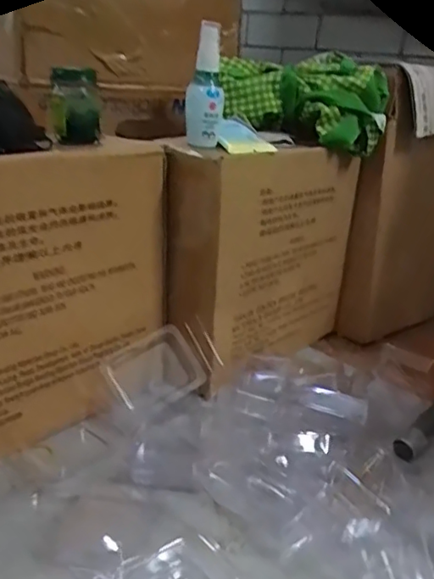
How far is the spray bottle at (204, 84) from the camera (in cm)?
59.1
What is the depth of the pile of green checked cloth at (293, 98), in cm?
72.2
